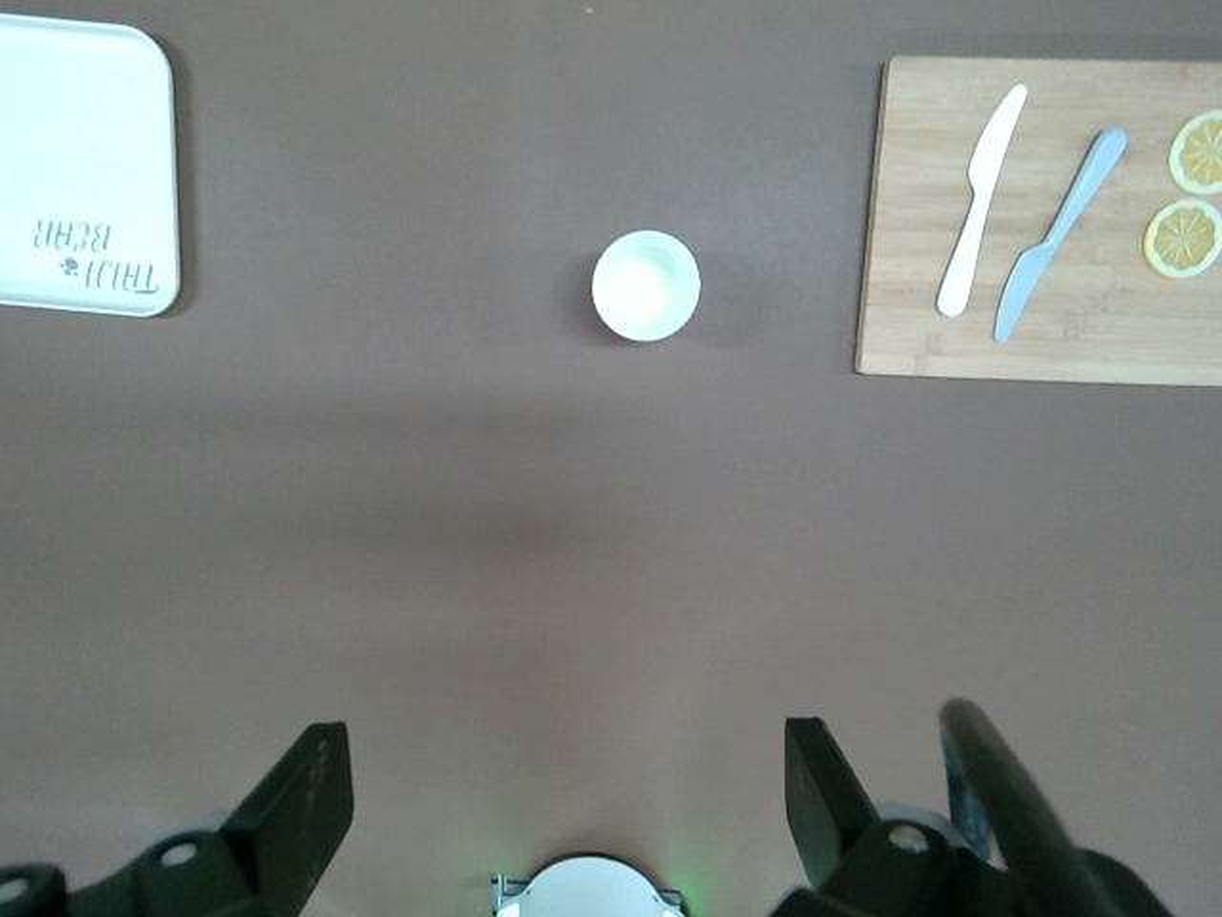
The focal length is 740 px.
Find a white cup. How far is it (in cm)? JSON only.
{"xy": [646, 276], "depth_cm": 54.1}
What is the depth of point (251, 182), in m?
0.595
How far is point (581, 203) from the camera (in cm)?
59.2
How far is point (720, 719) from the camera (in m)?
0.683
